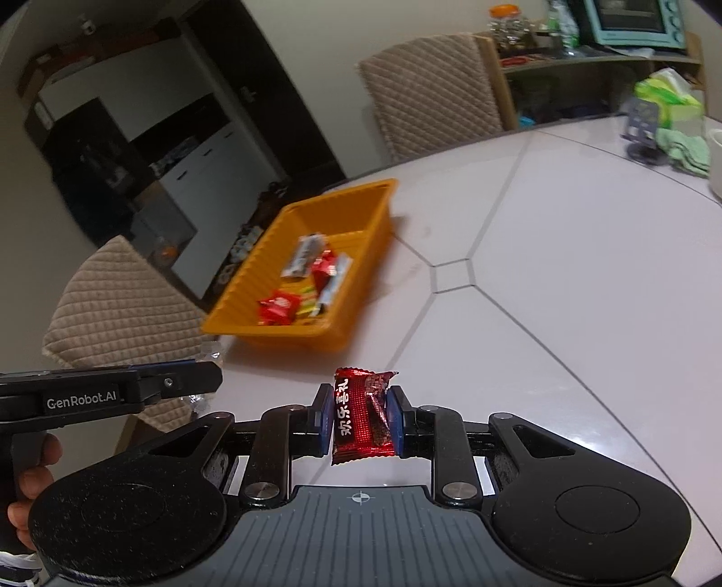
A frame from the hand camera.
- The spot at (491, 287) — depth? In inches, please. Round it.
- Somewhere near 14 inches.
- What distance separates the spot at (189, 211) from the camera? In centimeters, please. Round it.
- 215 centimeters from the camera.
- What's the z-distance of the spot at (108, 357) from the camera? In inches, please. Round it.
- The spot at (108, 357) sits about 30 inches away.
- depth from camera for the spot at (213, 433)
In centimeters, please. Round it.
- Its depth is about 8 centimeters.
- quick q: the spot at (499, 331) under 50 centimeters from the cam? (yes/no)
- yes
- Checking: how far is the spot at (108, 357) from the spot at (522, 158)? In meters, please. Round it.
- They're about 1.10 meters apart.
